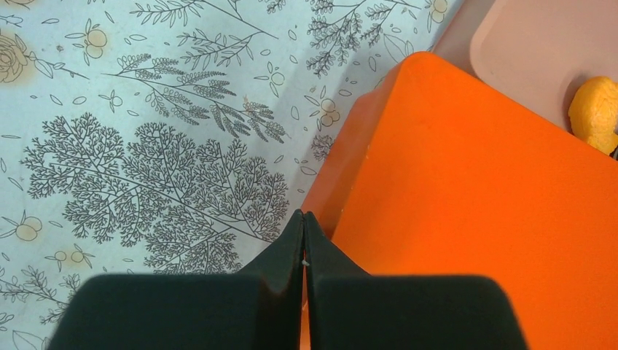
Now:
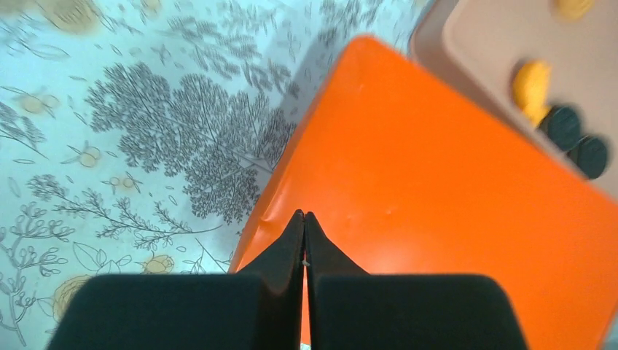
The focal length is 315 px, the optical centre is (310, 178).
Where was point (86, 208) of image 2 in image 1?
[27, 290]
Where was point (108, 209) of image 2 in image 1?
[53, 289]
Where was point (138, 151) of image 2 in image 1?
[88, 219]
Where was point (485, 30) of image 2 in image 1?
[527, 42]
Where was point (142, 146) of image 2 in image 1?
[92, 212]
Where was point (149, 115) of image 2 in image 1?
[98, 175]
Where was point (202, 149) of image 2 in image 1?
[165, 212]
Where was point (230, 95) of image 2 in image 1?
[198, 145]
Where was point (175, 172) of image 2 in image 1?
[134, 241]
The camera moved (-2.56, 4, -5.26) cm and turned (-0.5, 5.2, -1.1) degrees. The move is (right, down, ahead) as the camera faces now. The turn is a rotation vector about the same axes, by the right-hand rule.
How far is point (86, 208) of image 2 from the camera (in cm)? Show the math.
Match in image 1: (27, 290)
Lens distortion: small
Corrected for the turn = (27, 290) rotated by (0.5, -5.2, 1.1) degrees = (-31, 291)
Disparity in x = -31 - 86 = -117 px
Pixels from centre = -31 - 310 = -341 px
Depth = (focal length * move right - pixels from centre * move ahead) / disparity = (315 * (-2.56) - (-341) * (-5.26)) / (-117) = (-806.4 - 1793.66) / (-117) = -2600.06 / (-117) = 22.2 cm
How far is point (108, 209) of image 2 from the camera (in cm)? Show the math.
Match in image 1: (53, 289)
Lens distortion: small
Corrected for the turn = (53, 289) rotated by (0.5, -5.2, 1.1) degrees = (0, 290)
Disparity in x = 0 - 108 = -108 px
Pixels from centre = 0 - 310 = -310 px
Depth = (focal length * move right - pixels from centre * move ahead) / disparity = (315 * (-2.56) - (-310) * (-5.26)) / (-108) = (-806.4 - 1630.6) / (-108) = -2437 / (-108) = 22.6 cm
